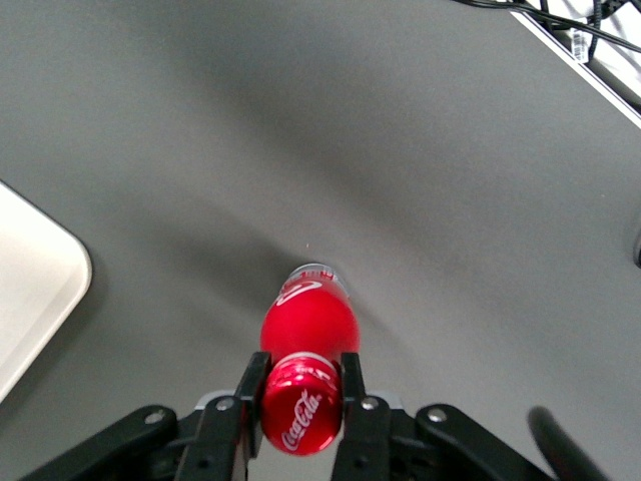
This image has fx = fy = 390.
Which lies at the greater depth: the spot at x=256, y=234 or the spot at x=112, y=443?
The spot at x=256, y=234
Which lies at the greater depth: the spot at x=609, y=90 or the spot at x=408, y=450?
The spot at x=609, y=90
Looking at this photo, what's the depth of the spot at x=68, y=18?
28.6 cm
